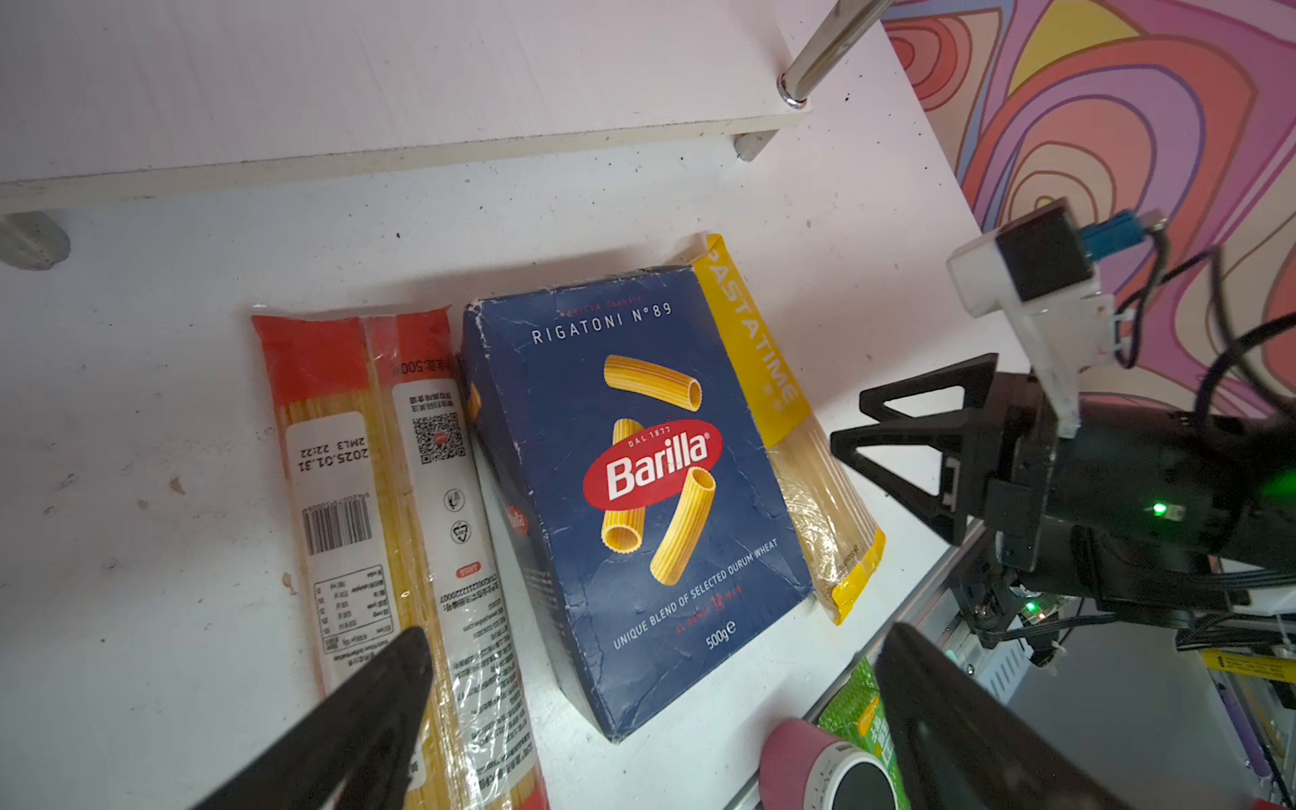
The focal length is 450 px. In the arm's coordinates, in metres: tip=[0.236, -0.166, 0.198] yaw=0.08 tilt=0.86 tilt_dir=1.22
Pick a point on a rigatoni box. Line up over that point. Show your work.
Rigatoni box: at (655, 535)
Going straight down, the gripper lands at: (507, 592)
Gap right in the picture ≈ 0.061 m
Gap up in the picture ≈ 0.026 m
Picture right, in the arm's axes = (cos(yaw), sin(yaw)) = (cos(0.08), sin(0.08)) = (0.997, 0.080)
Picture up, in the arm's axes = (-sin(yaw), cos(yaw)) = (-0.080, 0.997)
Move = gap right * picture right + gap up * picture up = 0.061 * (0.997, 0.080) + 0.026 * (-0.080, 0.997) = (0.059, 0.031) m
New position = tip + move = (0.236, -0.166) + (0.059, 0.031) = (0.295, -0.135) m
Length of the move = sqrt(0.059^2 + 0.031^2) = 0.067 m
Lined up to begin with (within 0.02 m)? 0.067 >= 0.02, so no
